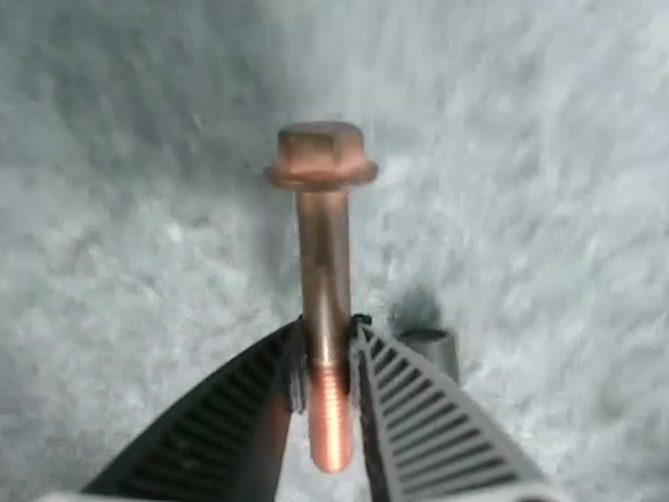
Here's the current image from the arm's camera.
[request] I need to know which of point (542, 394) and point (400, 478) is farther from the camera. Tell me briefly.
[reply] My answer is point (542, 394).
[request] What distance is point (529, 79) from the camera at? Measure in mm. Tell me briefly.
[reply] The camera is 177 millimeters from point (529, 79).
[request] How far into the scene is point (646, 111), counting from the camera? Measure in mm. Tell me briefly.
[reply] I'd say 185 millimeters.
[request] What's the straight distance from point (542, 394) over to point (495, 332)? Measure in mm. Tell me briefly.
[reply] Around 27 millimeters, point to point.
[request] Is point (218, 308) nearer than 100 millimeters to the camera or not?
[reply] No
